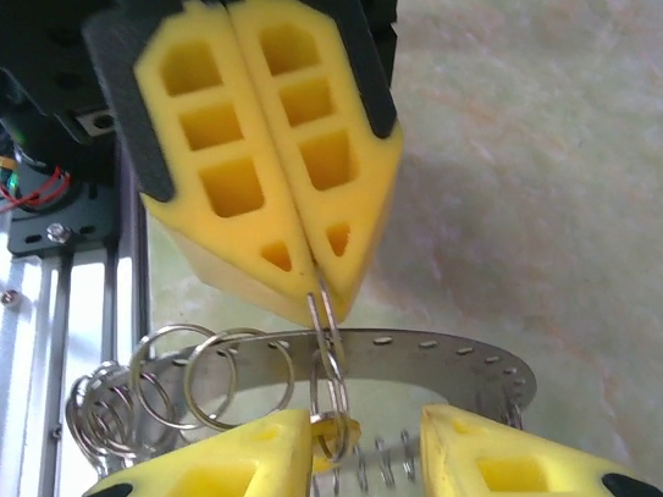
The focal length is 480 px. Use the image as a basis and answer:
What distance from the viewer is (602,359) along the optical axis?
293 millimetres

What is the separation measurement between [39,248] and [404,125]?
0.29 m

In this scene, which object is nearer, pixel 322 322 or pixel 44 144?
pixel 322 322

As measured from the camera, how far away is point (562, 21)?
19.28 inches

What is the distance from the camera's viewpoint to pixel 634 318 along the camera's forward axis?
12.14 inches

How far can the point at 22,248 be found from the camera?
33.0 cm

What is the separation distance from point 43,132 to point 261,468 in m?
0.34

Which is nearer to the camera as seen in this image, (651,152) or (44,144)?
(44,144)

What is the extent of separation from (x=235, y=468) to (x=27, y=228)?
0.33 meters

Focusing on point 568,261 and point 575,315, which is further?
point 568,261

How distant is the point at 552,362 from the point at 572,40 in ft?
1.16

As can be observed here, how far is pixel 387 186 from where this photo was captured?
3.71 inches

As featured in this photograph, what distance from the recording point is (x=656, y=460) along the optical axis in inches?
10.29

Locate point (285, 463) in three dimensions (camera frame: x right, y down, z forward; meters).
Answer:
(-0.007, 0.031, 0.070)

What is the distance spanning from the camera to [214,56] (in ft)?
0.30

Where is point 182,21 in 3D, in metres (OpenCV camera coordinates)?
(-0.028, -0.043, 0.091)

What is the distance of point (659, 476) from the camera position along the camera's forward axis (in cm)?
25.7
